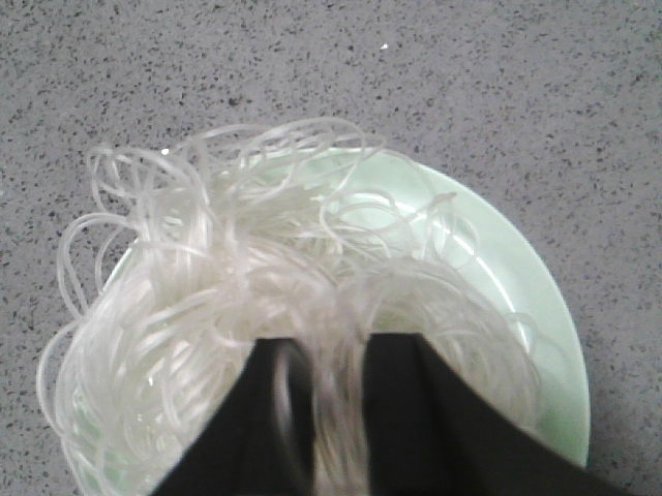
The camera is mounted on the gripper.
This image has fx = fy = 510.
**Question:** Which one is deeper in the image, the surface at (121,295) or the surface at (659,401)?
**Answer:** surface at (659,401)

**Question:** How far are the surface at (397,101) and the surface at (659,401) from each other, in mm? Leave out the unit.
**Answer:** 167

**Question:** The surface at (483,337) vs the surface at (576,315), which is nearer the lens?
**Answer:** surface at (483,337)

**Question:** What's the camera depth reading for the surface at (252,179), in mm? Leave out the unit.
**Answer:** 186

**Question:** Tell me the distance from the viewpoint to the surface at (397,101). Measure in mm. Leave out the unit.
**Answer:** 245

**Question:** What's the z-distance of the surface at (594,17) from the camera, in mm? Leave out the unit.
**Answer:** 263

